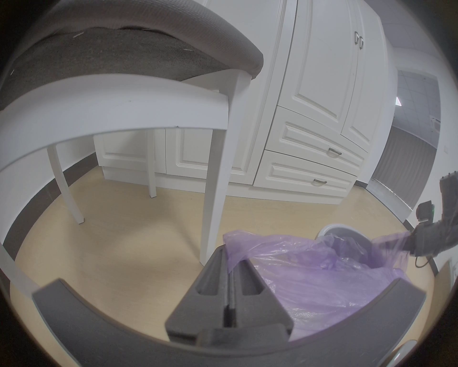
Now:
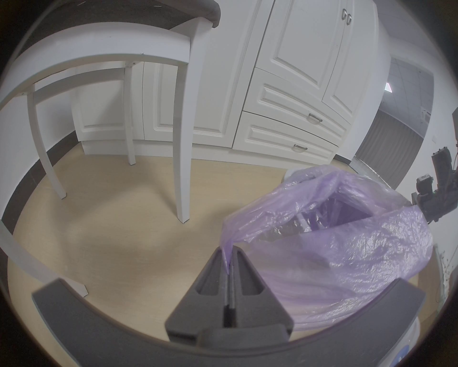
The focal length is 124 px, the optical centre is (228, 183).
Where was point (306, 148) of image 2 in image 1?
[325, 182]
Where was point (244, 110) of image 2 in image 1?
[266, 148]
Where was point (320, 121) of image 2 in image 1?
[340, 154]
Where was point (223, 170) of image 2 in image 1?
[243, 207]
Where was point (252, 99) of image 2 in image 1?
[274, 138]
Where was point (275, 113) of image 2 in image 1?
[296, 150]
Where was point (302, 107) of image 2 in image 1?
[322, 142]
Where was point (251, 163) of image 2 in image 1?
[270, 198]
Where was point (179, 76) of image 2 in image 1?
[215, 138]
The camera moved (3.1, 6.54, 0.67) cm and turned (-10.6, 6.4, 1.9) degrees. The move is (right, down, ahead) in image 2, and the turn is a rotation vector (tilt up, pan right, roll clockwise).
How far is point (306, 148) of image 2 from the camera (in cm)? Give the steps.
Same point in image 1: (325, 182)
Lens distortion: too large to triangulate
Depth ~ 64.5 cm
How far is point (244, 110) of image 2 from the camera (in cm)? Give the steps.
Same point in image 1: (266, 148)
Lens distortion: too large to triangulate
Depth ~ 46.5 cm
